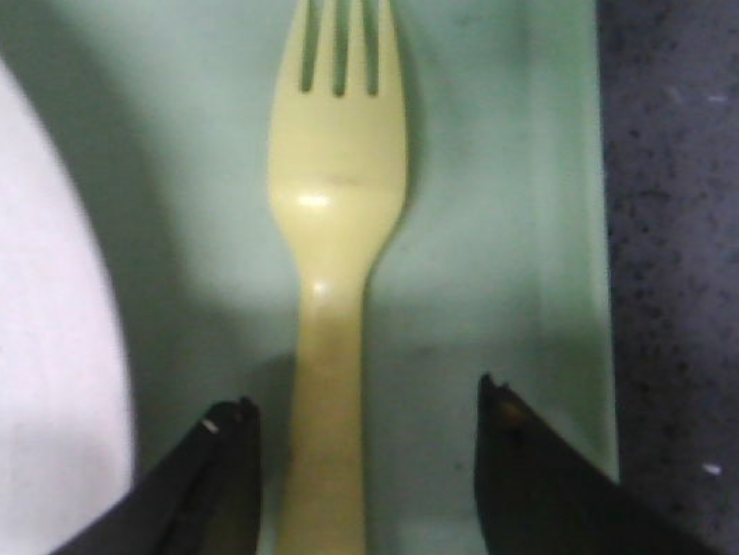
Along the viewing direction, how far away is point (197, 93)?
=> I'd estimate 13.2 centimeters.
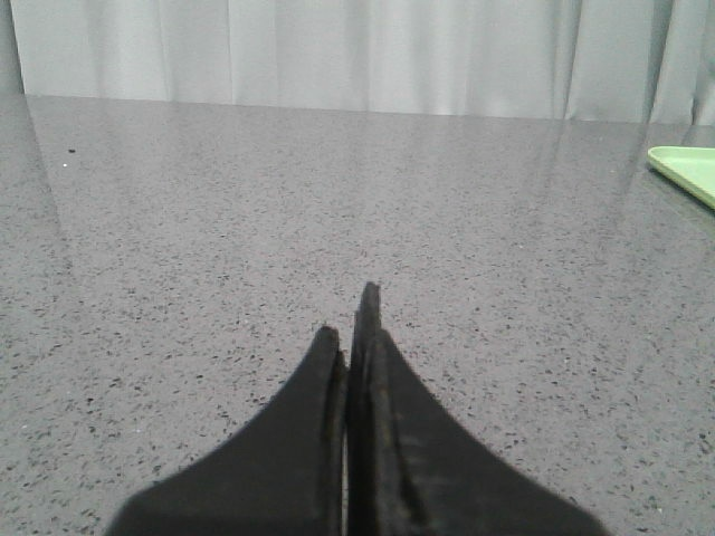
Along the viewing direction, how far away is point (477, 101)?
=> I'd estimate 72.4 centimeters.
